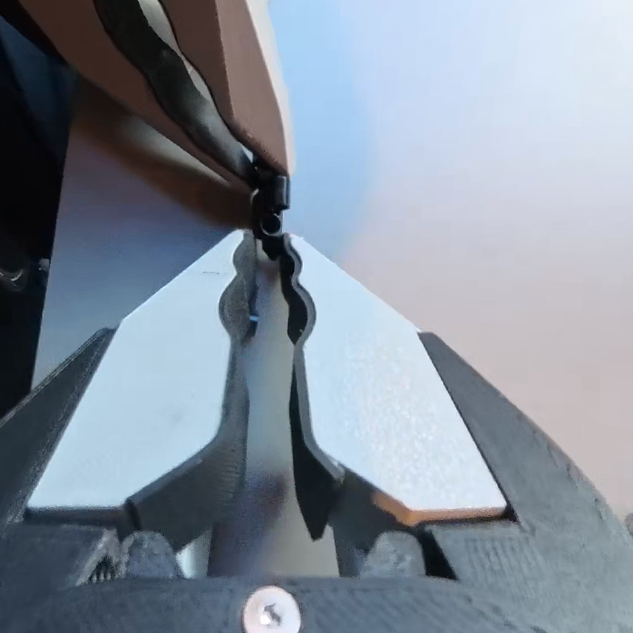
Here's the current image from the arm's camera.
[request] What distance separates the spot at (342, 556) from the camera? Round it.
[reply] I'd estimate 5in.
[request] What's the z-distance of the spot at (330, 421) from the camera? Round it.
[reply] It's 3in away.
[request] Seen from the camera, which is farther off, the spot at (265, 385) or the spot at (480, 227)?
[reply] I think the spot at (480, 227).
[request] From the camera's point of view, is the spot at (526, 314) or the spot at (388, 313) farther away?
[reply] The farther one is the spot at (526, 314).
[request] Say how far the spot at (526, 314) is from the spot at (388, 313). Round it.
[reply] Roughly 3in.
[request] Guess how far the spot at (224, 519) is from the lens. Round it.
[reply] About 5in.
